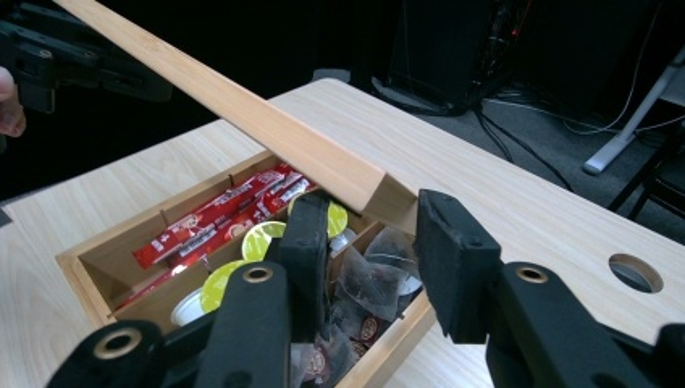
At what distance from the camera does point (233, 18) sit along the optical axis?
1.006 metres

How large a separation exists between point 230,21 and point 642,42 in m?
1.798

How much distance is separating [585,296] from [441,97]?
160.8 centimetres

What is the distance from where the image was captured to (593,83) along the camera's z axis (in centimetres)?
151.6

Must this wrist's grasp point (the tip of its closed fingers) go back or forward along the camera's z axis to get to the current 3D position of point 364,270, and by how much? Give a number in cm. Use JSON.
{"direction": "forward", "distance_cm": 15.0}

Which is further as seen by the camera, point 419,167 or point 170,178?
point 419,167

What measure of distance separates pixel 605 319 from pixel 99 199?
554mm

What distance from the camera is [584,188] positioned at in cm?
148.1

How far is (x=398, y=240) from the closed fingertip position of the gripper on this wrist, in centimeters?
18.2

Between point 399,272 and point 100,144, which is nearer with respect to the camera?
point 399,272

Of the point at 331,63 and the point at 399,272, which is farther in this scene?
the point at 331,63

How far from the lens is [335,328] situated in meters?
0.261

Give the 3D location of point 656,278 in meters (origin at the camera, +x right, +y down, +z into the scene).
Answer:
(0.336, 0.091, 0.372)

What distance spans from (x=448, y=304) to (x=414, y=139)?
47.8 cm

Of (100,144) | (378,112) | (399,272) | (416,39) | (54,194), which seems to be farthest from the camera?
(416,39)

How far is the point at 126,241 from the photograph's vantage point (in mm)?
290

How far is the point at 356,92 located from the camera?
63.6cm

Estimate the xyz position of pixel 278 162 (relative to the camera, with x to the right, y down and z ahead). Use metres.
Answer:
(-0.068, -0.033, 0.378)

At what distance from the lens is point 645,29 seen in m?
1.568

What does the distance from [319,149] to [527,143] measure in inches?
73.63

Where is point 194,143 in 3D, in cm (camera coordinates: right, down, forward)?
(-21.1, -7.2, 50.2)

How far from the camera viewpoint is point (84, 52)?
21.2 centimetres

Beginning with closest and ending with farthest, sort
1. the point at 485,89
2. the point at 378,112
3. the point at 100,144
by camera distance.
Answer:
the point at 378,112 < the point at 100,144 < the point at 485,89

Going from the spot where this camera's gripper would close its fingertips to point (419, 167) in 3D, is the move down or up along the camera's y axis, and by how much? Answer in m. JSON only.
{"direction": "up", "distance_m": 0.043}

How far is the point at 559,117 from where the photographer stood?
190.9cm

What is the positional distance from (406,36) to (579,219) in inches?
60.29

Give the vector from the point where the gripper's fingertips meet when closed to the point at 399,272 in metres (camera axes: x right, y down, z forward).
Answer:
(0.037, 0.056, 0.166)
